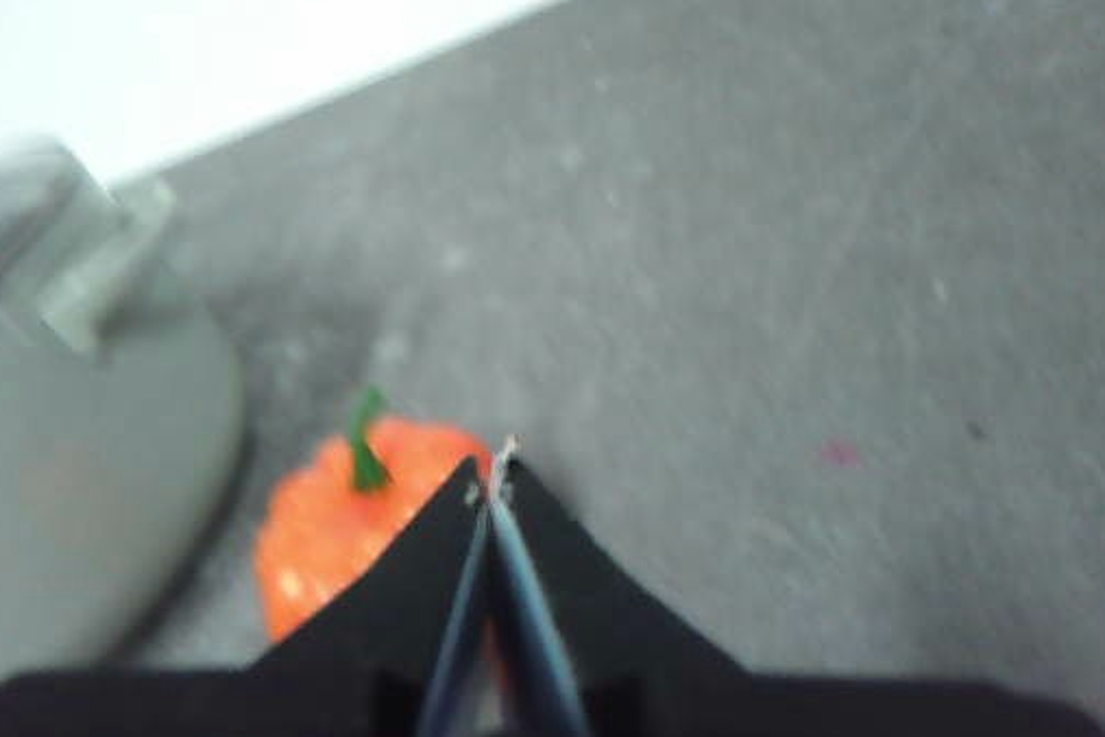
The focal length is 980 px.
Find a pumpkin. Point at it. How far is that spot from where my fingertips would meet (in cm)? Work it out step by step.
Where the fingertips would meet: pixel (489, 480), depth ≈ 13.4 cm
Pumpkin: pixel (347, 524), depth ≈ 27.8 cm
Forward = object depth - fingertip depth = 27.8 - 13.4 = 14.4 cm
Right of the fingertips ≈ -4.0 cm
Down from the fingertips ≈ 4.0 cm
Total distance = sqrt(forward^2 + right^2 + down^2) = sqrt(14.4^2 + (-4.0)^2 + 4.0^2) = 15.5 cm
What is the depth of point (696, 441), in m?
0.317
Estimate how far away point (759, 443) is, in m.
0.304
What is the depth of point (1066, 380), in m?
0.274
